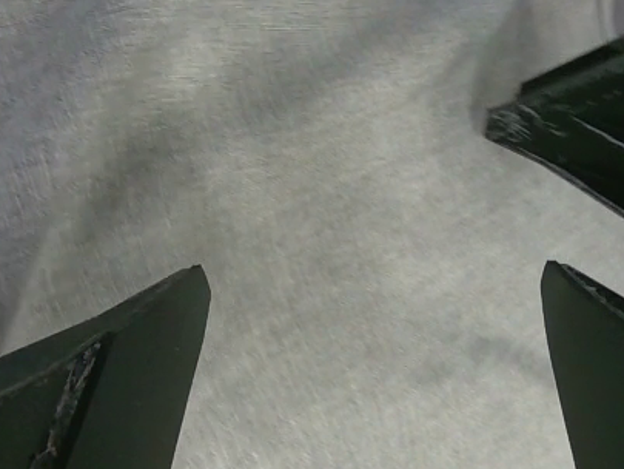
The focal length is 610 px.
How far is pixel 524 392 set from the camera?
11.17 inches

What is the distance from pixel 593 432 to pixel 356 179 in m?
0.130

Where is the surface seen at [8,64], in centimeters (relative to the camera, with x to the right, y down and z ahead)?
(-7.6, -4.3, 15.8)

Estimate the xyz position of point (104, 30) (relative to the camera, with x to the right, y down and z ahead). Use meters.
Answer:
(-0.057, -0.056, 0.170)

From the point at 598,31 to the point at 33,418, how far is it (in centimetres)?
33.1

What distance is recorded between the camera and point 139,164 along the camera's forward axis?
176 millimetres

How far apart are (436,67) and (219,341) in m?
0.139

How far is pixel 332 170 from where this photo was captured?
0.705ft

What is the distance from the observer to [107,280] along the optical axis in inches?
6.82

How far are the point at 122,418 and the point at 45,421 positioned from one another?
24 millimetres

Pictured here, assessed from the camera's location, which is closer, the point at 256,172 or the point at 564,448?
the point at 256,172

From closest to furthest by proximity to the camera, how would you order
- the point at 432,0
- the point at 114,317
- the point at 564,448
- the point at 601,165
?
1. the point at 114,317
2. the point at 601,165
3. the point at 432,0
4. the point at 564,448

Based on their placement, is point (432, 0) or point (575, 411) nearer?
point (575, 411)

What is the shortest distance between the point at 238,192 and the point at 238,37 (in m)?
0.049

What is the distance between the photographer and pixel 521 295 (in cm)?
28.1

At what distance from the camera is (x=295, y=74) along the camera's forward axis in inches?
8.04

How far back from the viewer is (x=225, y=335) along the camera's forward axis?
194 millimetres

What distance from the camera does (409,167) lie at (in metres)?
0.236

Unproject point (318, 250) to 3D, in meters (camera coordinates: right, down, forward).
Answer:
(0.003, 0.005, 0.213)

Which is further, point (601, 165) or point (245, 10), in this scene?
point (601, 165)

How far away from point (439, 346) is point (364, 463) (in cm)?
5.5

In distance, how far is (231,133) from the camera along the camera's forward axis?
192 millimetres

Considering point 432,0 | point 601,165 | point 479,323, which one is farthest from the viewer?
point 479,323
